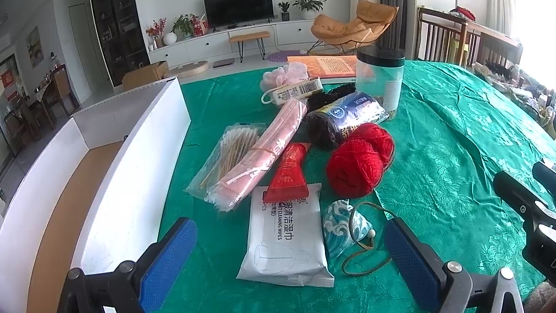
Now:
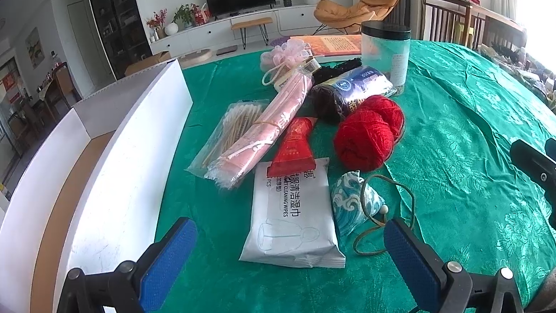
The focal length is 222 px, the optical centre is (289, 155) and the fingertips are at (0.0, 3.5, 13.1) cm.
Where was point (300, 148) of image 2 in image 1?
[294, 175]
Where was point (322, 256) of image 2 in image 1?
[312, 276]
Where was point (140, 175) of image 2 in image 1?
[142, 195]
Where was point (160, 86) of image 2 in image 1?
[161, 106]
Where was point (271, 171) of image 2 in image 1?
[267, 197]
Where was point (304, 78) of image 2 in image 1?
[299, 104]
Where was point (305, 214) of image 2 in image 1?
[298, 237]
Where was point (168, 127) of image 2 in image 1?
[167, 146]
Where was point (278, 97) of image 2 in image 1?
[274, 123]
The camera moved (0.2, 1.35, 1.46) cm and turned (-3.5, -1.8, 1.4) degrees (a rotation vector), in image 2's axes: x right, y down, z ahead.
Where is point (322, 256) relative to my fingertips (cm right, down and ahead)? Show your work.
Match in image 1: (312, 276)
Lens distortion: too large to triangulate
Depth ~ 15.9 cm
Right of the camera ~ 2.6 cm
Down from the camera ~ 7.8 cm
From the fingertips = (right, down, depth) - fingertips = (2.6, 7.8, 15.9) - (0.0, 3.5, 13.1) = (2.6, 4.3, 2.8) cm
Between the fingers? no
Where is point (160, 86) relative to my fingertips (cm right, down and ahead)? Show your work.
Match in image 1: (161, 106)
Lens distortion: too large to triangulate
Depth ~ 26.4 cm
Right of the camera ~ -18.2 cm
Down from the camera ~ -9.7 cm
From the fingertips = (right, down, depth) - fingertips = (-18.2, -9.7, 26.4) - (0.0, 3.5, 13.1) = (-18.2, -13.2, 13.3) cm
Between the fingers? no
